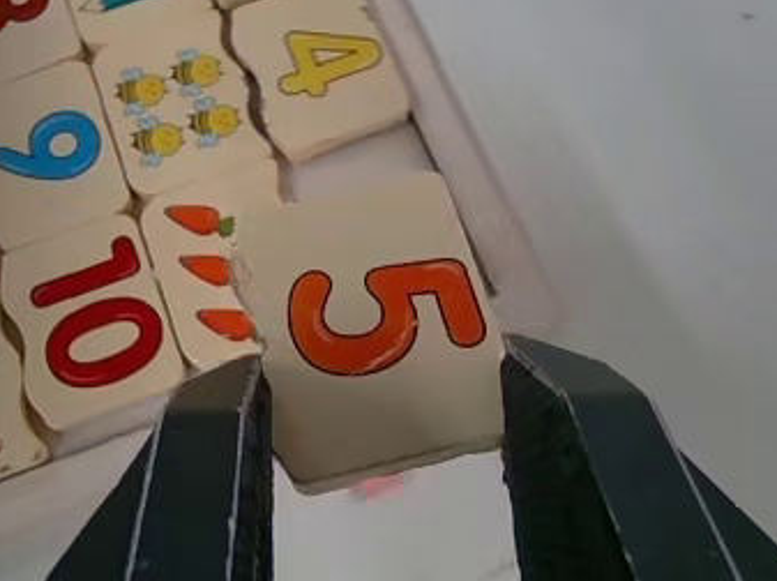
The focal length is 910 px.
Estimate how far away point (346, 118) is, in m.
0.173
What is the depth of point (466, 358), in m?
0.099
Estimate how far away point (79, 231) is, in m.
0.169
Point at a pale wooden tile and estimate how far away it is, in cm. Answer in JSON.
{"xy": [363, 287], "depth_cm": 10.3}
